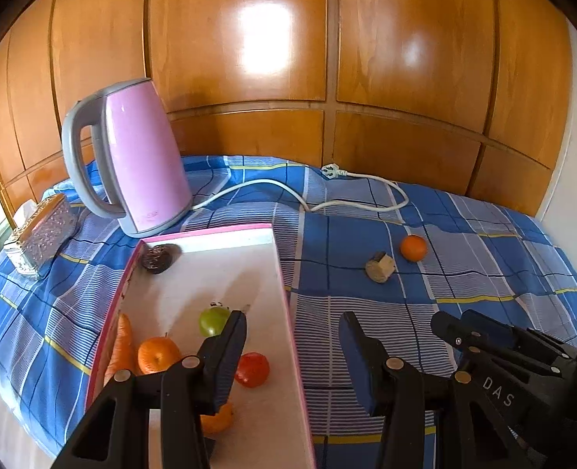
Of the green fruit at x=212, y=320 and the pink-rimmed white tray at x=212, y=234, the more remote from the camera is the pink-rimmed white tray.
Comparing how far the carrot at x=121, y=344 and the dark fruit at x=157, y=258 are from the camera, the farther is the dark fruit.
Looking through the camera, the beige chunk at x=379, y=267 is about 265 mm away.
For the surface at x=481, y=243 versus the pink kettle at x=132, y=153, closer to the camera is the pink kettle at x=132, y=153.
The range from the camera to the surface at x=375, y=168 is 494 mm.
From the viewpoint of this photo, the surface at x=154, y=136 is 285 mm away.
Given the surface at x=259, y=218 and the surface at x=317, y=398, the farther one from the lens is the surface at x=259, y=218.
